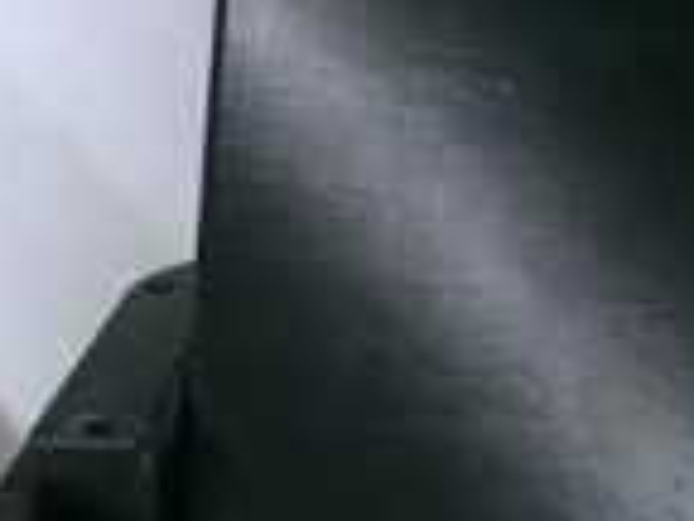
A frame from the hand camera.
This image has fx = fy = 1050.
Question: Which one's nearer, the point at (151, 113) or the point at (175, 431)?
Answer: The point at (175, 431).

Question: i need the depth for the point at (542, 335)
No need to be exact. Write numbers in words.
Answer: Eight centimetres.

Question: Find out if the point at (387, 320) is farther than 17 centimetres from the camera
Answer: No.

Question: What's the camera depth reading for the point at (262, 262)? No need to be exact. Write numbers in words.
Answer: Eight centimetres.

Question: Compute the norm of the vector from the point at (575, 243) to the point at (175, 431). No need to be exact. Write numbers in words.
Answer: Three centimetres.

